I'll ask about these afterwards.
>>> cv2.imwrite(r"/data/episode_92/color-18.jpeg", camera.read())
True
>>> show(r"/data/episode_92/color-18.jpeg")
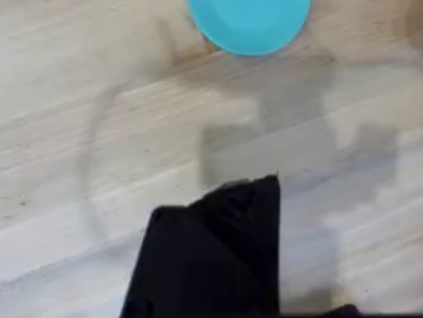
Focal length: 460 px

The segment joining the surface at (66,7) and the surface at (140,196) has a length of 18.7 cm.
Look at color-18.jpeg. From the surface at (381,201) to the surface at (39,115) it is 34.4 cm.
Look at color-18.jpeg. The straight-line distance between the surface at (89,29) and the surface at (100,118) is 8.2 cm.
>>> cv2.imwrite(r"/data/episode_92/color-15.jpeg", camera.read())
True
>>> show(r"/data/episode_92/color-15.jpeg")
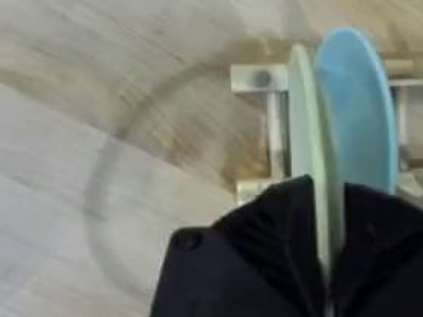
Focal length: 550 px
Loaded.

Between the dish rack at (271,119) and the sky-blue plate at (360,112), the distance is 9.5 cm.
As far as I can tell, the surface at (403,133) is 33.0 cm from the camera.
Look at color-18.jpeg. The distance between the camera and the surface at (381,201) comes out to 45.3 cm.
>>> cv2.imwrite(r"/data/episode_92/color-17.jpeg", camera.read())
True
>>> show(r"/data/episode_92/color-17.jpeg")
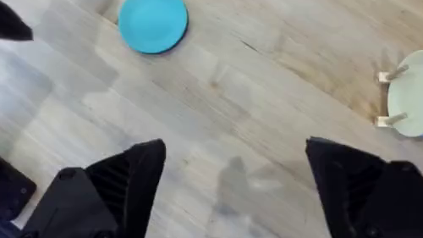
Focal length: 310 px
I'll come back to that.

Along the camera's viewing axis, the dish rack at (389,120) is 43.5 cm out.
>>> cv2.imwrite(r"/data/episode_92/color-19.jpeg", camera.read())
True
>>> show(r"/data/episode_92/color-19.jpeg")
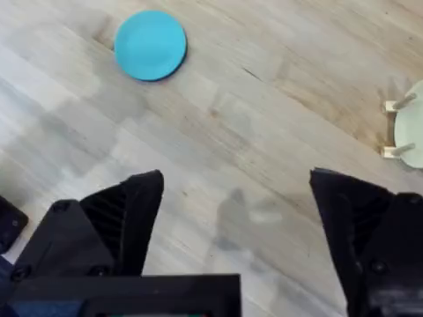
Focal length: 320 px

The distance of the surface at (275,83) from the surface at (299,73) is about 3.9 cm.
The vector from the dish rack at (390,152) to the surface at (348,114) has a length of 8.2 cm.
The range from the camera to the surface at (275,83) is 48.9 cm.
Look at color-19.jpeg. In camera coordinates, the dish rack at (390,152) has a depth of 44.2 cm.
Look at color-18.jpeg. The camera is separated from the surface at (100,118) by 45.2 cm.
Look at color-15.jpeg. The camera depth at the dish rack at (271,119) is 32.2 cm.
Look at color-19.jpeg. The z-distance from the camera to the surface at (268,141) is 48.2 cm.
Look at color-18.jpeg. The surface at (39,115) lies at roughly 45.4 cm from the camera.
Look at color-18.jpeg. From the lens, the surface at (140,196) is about 46.0 cm away.
